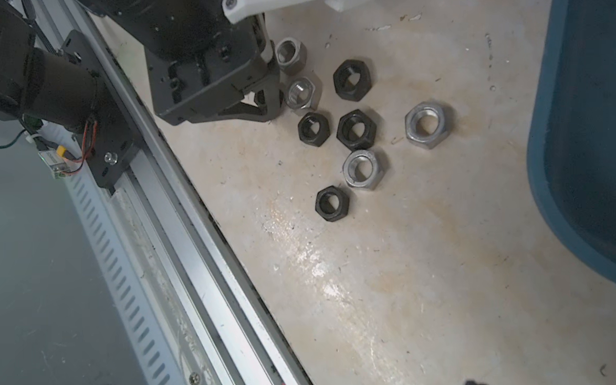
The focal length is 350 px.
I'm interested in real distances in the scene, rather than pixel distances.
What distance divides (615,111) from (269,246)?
22.0cm

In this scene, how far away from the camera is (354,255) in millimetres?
241

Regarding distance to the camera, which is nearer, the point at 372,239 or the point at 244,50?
the point at 244,50

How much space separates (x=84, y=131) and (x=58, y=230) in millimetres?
115

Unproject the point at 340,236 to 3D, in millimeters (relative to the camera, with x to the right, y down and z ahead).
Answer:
(22, 29, 248)

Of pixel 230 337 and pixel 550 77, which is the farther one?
pixel 230 337

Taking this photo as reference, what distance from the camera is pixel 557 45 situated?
142 mm

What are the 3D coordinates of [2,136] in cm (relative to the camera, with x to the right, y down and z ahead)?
(-41.3, -7.1, 45.9)

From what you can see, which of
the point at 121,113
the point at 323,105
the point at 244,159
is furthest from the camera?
the point at 121,113

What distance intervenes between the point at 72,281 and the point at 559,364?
0.415 meters

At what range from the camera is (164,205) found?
0.323m

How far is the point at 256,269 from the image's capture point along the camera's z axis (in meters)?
0.276

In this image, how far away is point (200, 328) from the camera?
0.291 metres

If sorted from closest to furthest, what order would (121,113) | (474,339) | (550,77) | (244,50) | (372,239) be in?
1. (550,77)
2. (244,50)
3. (474,339)
4. (372,239)
5. (121,113)

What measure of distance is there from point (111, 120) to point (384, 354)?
32.2 centimetres

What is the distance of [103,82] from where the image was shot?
0.361m

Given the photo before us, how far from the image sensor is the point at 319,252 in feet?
0.832

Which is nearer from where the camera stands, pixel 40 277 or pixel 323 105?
pixel 323 105

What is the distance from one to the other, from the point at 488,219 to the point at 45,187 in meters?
0.456

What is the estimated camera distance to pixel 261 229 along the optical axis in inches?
10.95

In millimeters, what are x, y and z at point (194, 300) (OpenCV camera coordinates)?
(-98, 86, 301)

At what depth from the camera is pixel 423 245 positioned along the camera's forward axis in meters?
0.222

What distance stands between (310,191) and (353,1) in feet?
0.396
